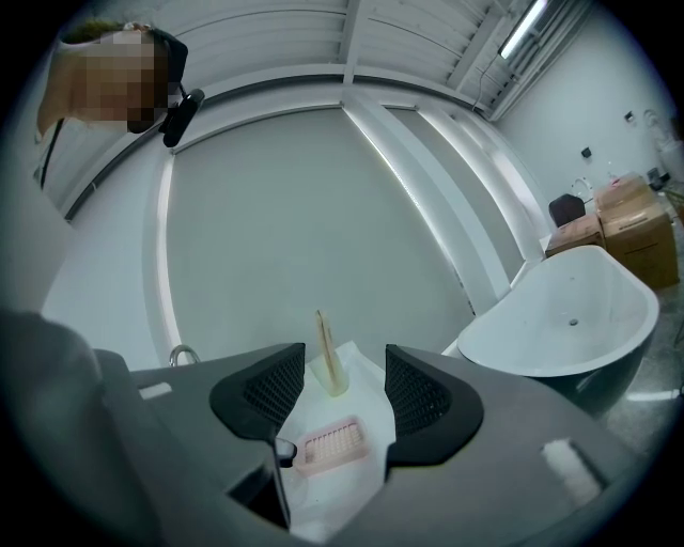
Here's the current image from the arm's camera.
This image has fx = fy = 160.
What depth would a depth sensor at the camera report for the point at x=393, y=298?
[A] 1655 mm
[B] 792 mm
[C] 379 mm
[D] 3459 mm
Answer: B
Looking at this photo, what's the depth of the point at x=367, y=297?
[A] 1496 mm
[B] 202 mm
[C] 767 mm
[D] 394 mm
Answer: C
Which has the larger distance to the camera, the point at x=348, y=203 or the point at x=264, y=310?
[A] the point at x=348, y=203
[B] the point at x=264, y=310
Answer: A
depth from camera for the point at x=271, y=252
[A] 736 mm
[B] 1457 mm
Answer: A
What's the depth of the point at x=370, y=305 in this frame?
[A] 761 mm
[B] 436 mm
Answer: A
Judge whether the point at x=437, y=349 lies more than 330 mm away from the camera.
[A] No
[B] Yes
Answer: B
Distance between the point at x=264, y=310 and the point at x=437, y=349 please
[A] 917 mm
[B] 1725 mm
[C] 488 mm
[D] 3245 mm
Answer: A
